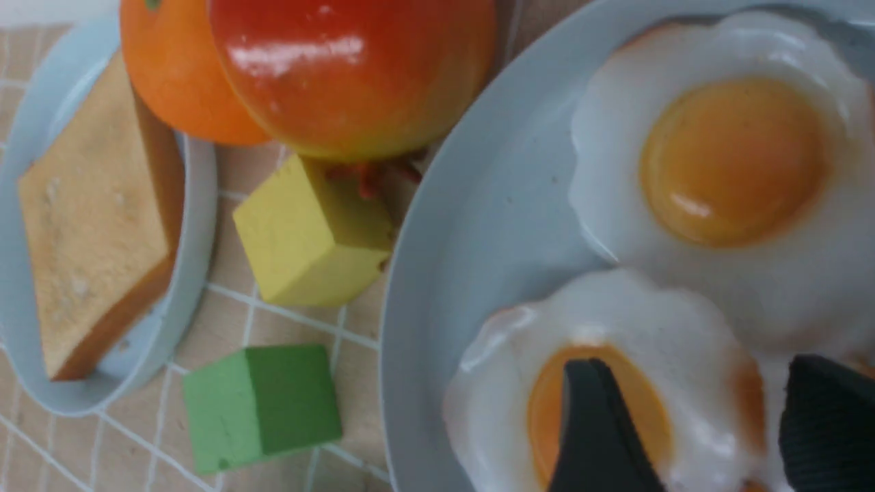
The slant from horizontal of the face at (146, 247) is 2 degrees.
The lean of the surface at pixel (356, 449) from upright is 90 degrees.
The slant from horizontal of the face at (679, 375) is 7 degrees.
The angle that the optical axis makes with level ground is 54 degrees.
